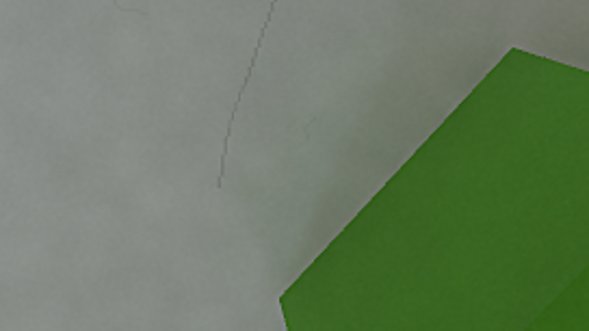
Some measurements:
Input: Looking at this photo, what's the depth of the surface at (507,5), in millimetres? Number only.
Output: 193
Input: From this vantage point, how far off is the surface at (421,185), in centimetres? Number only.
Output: 18.0
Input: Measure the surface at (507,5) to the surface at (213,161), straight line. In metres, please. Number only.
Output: 0.051
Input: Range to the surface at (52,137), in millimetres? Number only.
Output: 190
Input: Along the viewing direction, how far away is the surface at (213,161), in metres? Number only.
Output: 0.193
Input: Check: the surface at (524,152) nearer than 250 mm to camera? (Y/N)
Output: Y
